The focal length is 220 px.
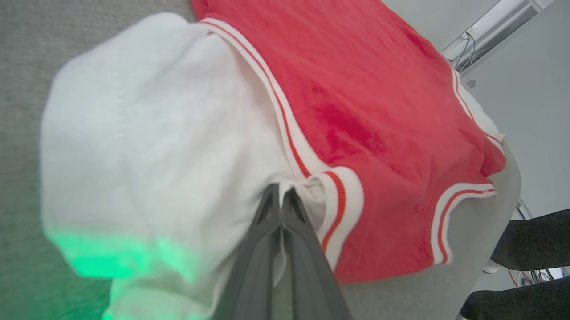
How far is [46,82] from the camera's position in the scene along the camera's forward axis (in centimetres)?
6.9

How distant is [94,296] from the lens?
0.059 meters

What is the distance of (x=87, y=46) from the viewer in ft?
0.266

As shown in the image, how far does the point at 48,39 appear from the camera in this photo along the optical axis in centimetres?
7.6

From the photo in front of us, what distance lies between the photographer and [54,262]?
0.055 meters

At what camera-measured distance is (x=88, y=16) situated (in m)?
0.087

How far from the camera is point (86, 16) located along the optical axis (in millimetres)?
87

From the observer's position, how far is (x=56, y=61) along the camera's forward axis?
74 millimetres
